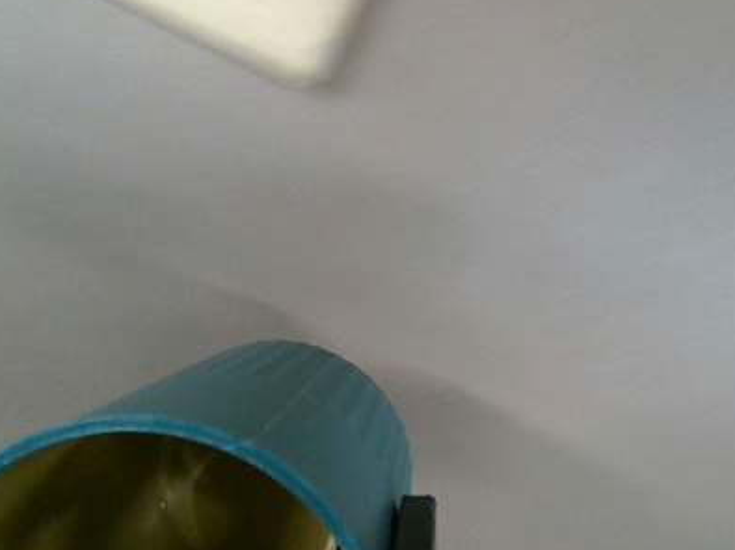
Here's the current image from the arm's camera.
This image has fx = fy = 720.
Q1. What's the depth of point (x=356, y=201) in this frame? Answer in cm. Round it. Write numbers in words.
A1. Twenty-five centimetres

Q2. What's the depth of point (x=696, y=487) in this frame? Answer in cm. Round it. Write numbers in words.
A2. Twenty-five centimetres

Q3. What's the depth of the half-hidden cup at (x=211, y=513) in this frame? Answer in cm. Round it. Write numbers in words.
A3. Twenty-two centimetres

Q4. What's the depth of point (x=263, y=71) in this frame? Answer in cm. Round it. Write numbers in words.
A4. Twenty-four centimetres

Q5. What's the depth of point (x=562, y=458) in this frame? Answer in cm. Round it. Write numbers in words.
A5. Twenty-five centimetres

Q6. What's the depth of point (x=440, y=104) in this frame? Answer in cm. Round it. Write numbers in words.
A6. Twenty-five centimetres

